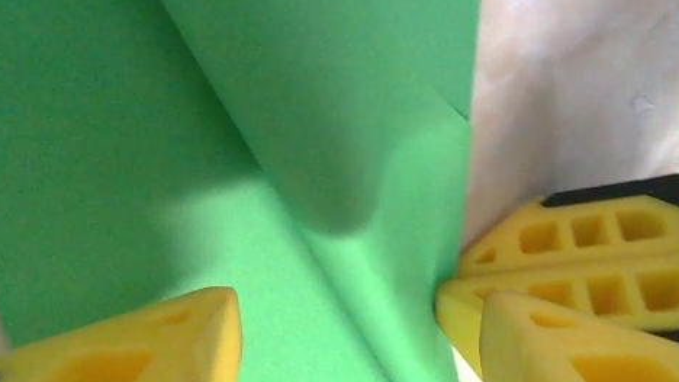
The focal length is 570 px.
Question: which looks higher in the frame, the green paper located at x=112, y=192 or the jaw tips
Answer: The green paper located at x=112, y=192.

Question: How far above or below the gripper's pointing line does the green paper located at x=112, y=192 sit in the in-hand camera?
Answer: 2.2 cm up.

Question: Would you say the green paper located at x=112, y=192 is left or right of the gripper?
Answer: Left.

